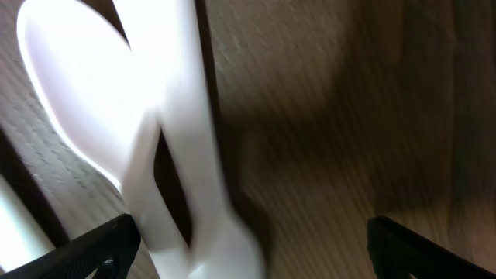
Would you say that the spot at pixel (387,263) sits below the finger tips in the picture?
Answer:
yes
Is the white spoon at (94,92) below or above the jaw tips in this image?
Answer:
above
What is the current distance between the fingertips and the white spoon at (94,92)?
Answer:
about 7.2 centimeters
